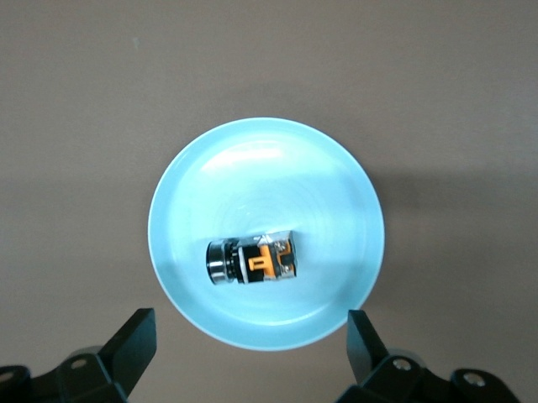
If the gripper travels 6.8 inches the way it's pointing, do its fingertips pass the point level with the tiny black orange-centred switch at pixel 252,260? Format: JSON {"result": true}
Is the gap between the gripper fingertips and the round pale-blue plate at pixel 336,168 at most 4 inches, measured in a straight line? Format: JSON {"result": false}
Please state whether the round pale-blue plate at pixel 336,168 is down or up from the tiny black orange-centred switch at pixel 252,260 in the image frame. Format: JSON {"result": "up"}
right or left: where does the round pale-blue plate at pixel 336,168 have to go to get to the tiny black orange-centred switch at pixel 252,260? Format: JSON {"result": "left"}
